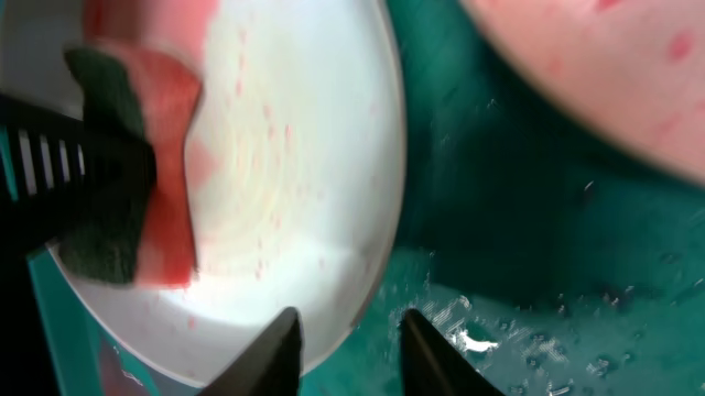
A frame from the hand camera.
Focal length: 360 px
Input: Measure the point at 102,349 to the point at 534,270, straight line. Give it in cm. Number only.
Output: 22.8
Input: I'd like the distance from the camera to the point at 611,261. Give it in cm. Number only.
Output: 9.1
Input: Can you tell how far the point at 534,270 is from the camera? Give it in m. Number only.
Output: 0.099
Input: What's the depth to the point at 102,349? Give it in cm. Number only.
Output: 20.2
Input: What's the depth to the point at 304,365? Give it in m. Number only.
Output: 0.140
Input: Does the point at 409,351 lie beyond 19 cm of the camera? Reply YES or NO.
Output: NO.
